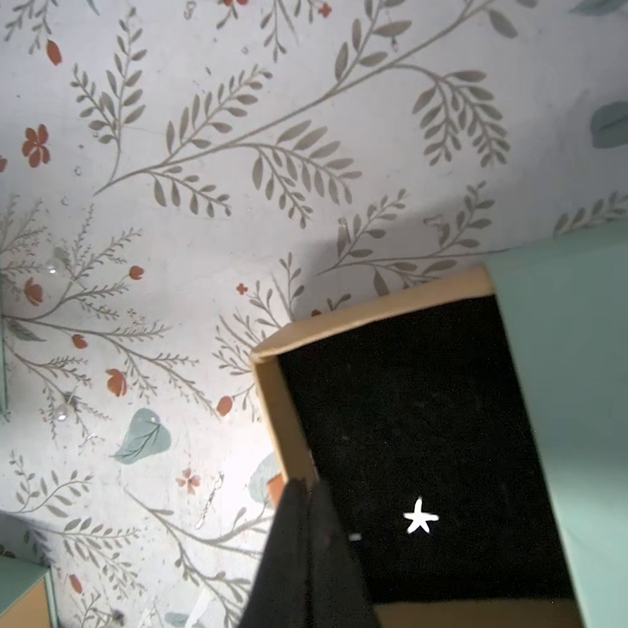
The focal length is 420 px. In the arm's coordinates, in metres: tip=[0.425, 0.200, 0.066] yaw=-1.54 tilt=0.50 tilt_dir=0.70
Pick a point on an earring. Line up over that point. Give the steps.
Earring: pixel (421, 514)
Where the gripper would land: (352, 435)
Gap right in the image ≈ 0.020 m
Gap up in the image ≈ -0.020 m
Image right, in the arm's axes = (cos(yaw), sin(yaw)) = (cos(-1.54), sin(-1.54)) = (0.031, -1.000)
Image up, in the arm's axes = (-sin(yaw), cos(yaw)) = (1.000, 0.031)
Move = gap right · image right + gap up · image up = 0.020 · (0.031, -1.000) + (-0.020) · (1.000, 0.031) = (-0.019, -0.021) m
Target = tip + move = (0.425, 0.200) + (-0.019, -0.021) = (0.406, 0.179) m
Length of the move = √((-0.019)² + (-0.021)²) = 0.028 m
Lined up before moving (within 0.02 m)? 0.028 ≥ 0.02, so no
